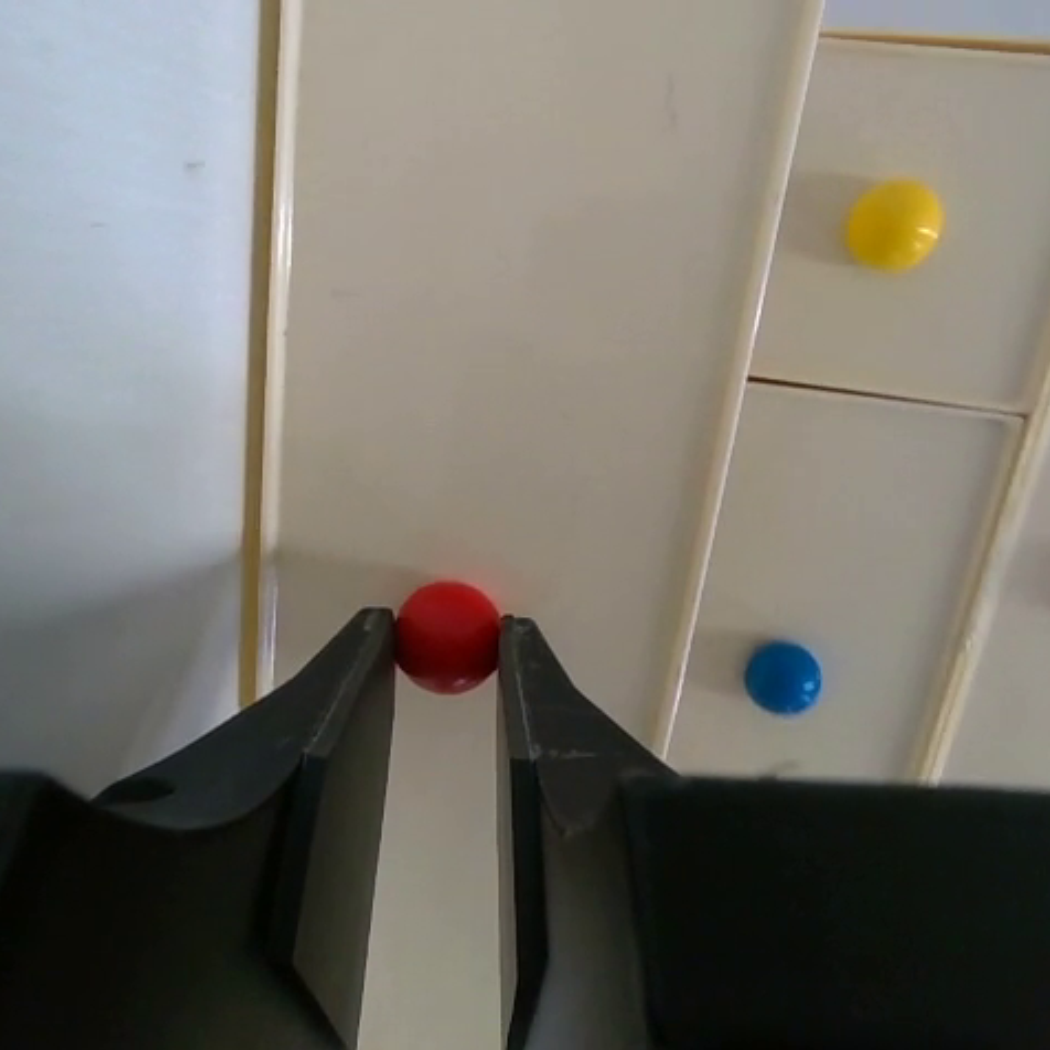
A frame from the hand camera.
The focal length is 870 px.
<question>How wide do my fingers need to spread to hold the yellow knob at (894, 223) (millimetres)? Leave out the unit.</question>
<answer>21</answer>
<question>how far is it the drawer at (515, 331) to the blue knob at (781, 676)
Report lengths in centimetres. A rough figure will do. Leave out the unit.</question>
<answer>14</answer>
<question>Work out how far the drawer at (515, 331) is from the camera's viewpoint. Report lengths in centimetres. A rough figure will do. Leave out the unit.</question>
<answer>13</answer>
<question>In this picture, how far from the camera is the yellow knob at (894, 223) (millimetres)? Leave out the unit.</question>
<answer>189</answer>
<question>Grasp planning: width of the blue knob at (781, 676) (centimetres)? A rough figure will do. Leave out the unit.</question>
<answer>2</answer>
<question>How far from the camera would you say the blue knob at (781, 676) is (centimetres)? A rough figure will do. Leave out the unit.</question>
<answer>22</answer>
